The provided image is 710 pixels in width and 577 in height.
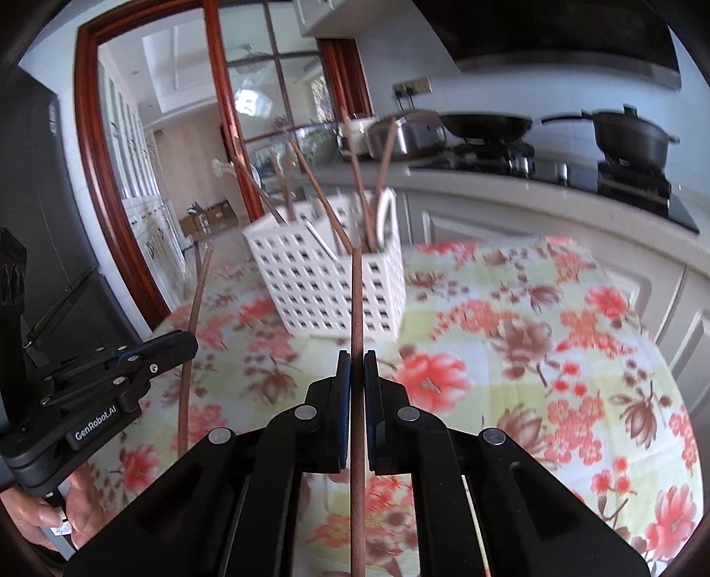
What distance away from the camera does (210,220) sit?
16.252 ft

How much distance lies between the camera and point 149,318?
45.42 inches

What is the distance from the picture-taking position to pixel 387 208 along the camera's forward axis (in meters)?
0.280

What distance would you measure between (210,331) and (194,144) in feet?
19.354

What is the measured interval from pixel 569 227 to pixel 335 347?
0.465 m

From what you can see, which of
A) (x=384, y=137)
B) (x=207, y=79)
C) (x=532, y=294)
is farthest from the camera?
(x=207, y=79)

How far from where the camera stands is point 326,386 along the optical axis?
0.316 ft

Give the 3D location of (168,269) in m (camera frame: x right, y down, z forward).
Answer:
(-1.658, -0.212, 1.994)

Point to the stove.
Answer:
(630, 182)

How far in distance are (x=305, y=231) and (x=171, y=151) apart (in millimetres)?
5987

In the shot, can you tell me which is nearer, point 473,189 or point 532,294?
point 532,294

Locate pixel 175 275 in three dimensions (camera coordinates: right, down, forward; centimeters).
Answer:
(-175.0, -17.3, 221.9)

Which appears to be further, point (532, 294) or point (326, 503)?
point (532, 294)

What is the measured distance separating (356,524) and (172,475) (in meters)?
0.076

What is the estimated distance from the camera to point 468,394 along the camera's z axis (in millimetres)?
223

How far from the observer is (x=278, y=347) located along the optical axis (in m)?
0.334

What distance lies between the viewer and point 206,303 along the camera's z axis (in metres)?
0.487

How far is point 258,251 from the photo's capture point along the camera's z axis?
0.914 feet
